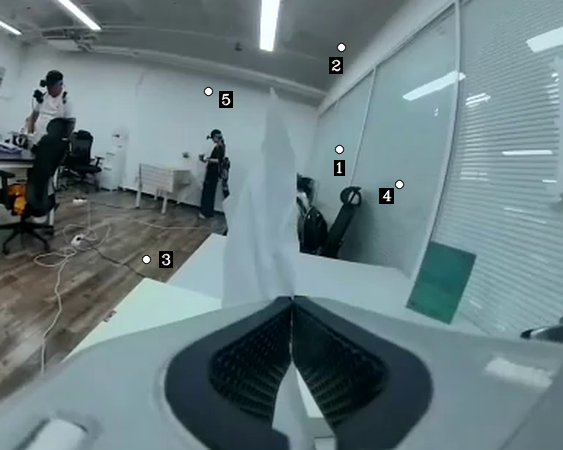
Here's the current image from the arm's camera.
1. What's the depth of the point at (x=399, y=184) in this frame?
~1.29 metres
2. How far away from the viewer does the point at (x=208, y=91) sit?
~3.85 metres
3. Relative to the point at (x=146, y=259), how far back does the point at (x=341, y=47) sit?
~1.01 metres
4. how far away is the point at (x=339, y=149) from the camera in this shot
~2.54 metres
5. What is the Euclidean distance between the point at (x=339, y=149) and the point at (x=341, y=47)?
~2.28 metres
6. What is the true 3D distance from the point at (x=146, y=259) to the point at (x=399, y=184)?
~2.31 metres
